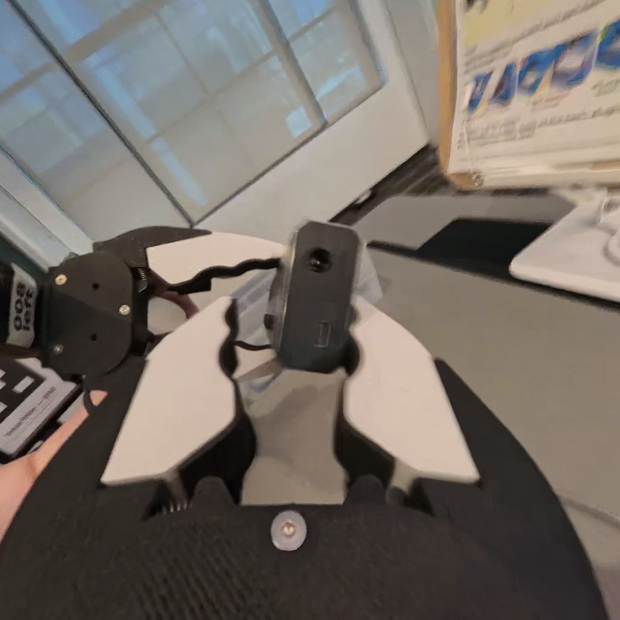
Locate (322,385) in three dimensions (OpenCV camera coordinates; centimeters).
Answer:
(1.5, 10.5, 42.4)

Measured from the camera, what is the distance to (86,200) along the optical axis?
93.28 inches

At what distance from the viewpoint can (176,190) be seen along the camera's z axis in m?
2.600

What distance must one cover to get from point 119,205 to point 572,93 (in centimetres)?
293.0

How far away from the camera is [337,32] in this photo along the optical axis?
273.8 centimetres

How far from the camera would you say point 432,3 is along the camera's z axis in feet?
8.659

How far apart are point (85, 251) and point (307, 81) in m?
2.396

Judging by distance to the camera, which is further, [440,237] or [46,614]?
[440,237]

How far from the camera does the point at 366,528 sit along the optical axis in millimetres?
50

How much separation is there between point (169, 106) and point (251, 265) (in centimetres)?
294.7

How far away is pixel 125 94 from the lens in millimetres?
2290

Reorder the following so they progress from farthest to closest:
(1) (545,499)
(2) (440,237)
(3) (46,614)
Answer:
(2) (440,237), (1) (545,499), (3) (46,614)

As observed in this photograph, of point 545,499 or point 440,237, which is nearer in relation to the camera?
point 545,499

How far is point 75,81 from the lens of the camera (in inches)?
84.64

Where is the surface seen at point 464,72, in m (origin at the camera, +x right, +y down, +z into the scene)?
(0.152, -0.236, 0.323)

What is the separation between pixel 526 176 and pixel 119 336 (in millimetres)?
345

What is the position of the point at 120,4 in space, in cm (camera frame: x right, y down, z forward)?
(-134.7, -214.3, 213.7)

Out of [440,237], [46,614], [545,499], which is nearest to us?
[46,614]

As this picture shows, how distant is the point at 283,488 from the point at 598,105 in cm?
43.3

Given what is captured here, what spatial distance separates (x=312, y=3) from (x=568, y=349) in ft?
11.332

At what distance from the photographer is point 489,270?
1.398 feet

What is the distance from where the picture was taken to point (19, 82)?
2.036m
